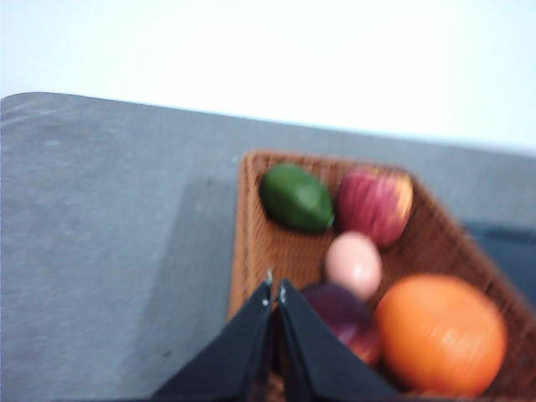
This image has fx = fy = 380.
Does the width of the green fruit at (295, 197) fall short of 4 inches?
(A) No (B) Yes
Answer: B
What horizontal direction, left or right, takes the green fruit at (295, 197) to the orange at (441, 330) in this picture?
(A) left (B) right
Answer: B
the move from the apple at (374, 197) to the egg at (353, 257) in camera left/right, up/down, forward/back?
(A) left 1.1 inches / down 1.9 inches / back 1.8 inches (B) right 1.1 inches / down 1.9 inches / back 1.8 inches (C) right 1.1 inches / up 1.9 inches / back 1.8 inches (D) left 1.1 inches / up 1.9 inches / back 1.8 inches
Answer: A
The orange at (441, 330) stays put while the green fruit at (295, 197) is moved to it. Is that move closer to the camera or farther from the camera?
(A) farther (B) closer
Answer: B
In image coordinates, must the apple move up or down to reach the orange at (441, 330)?
(A) down (B) up
Answer: A
Which is it in the photo: is the orange at (441, 330) up or down from the green fruit at (295, 197)?
(A) down (B) up
Answer: A
